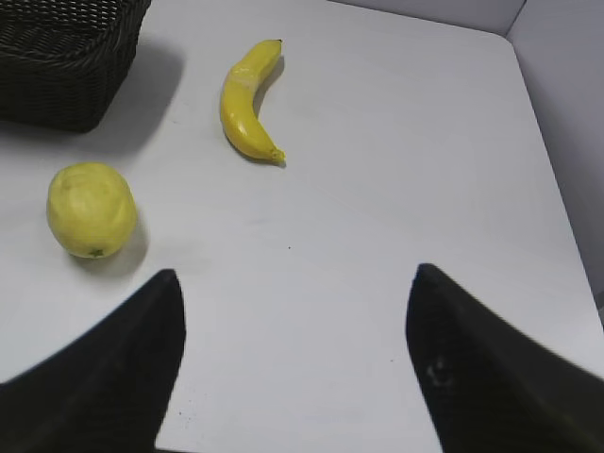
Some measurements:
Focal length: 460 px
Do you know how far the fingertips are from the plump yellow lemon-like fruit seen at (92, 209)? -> 11.1 in
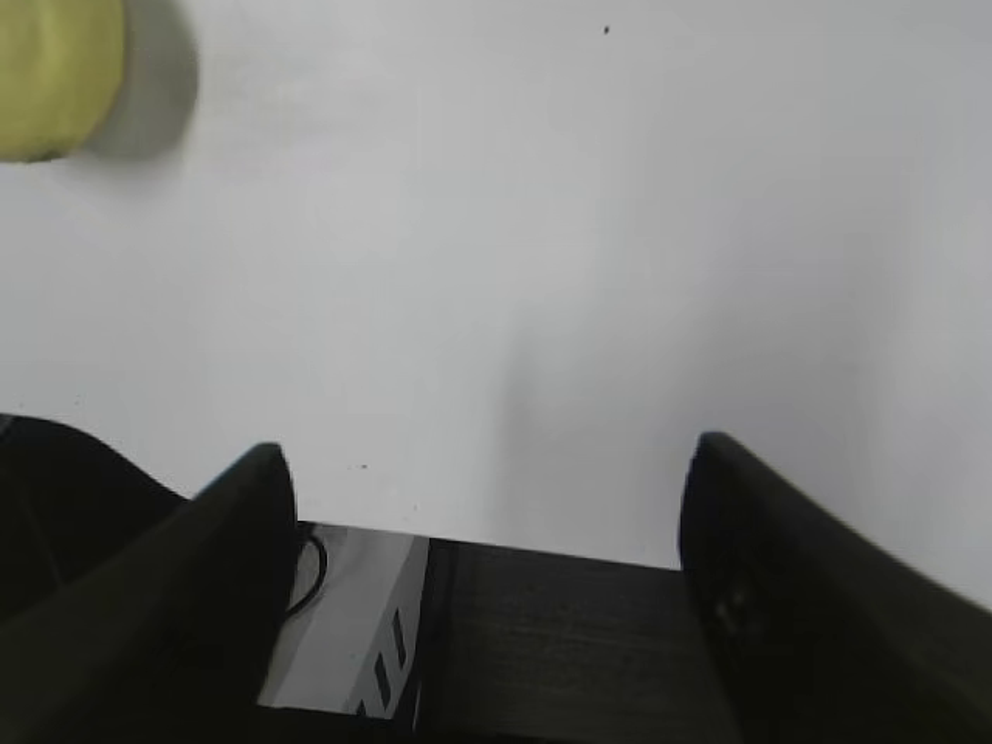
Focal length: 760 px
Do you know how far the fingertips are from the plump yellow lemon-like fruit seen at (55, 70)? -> 7.2 in
